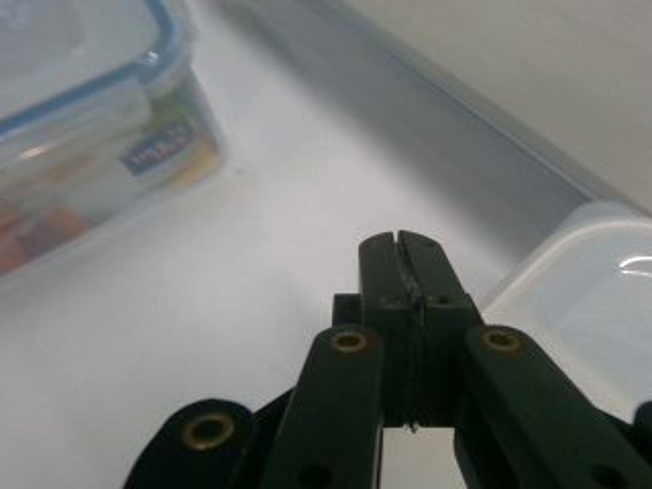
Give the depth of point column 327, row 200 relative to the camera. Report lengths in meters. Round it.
0.19
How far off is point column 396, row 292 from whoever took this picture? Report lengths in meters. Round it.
0.09
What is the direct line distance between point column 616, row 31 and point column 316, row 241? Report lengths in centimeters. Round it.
16
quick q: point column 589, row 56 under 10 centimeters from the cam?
nope
